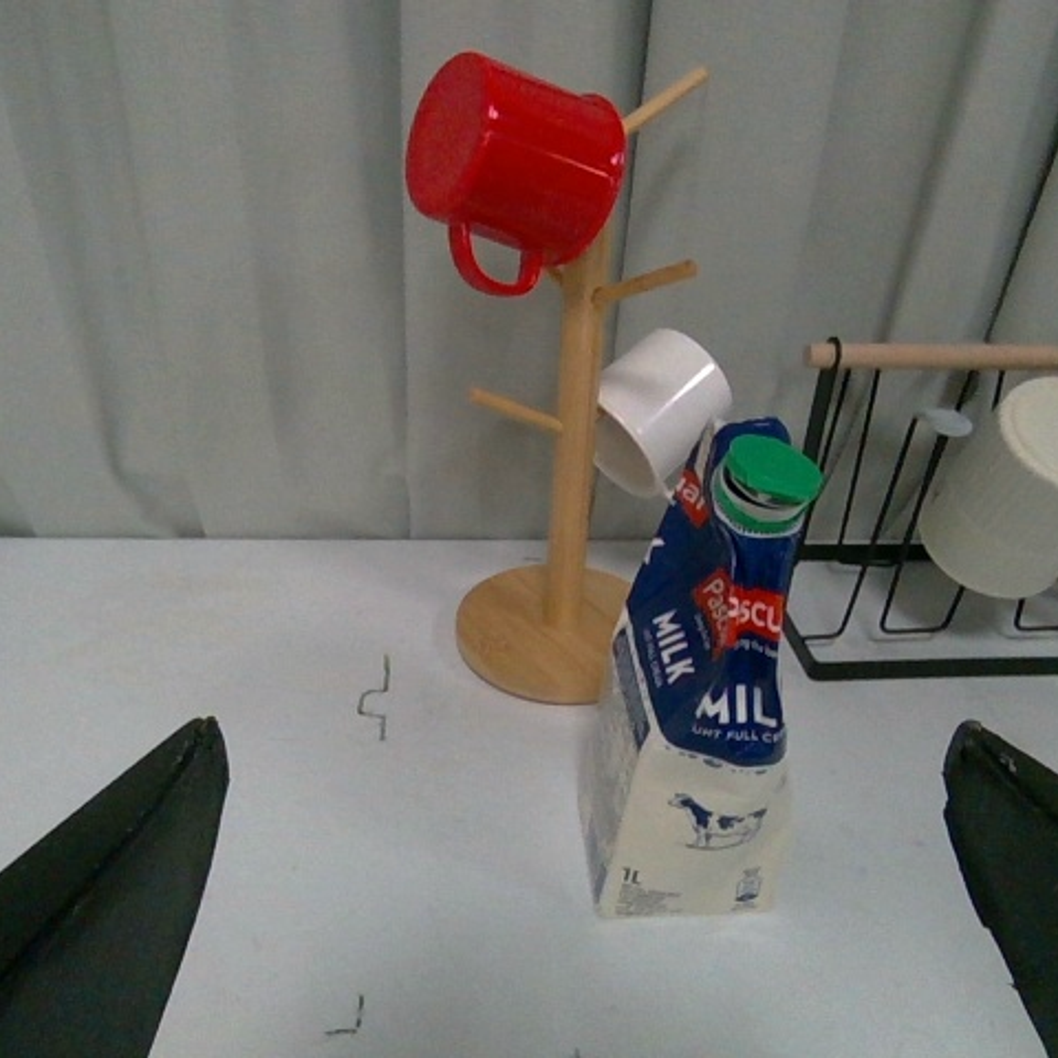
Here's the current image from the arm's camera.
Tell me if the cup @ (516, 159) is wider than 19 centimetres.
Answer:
no
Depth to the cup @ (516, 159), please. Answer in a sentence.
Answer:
It's about 34.4 centimetres away.
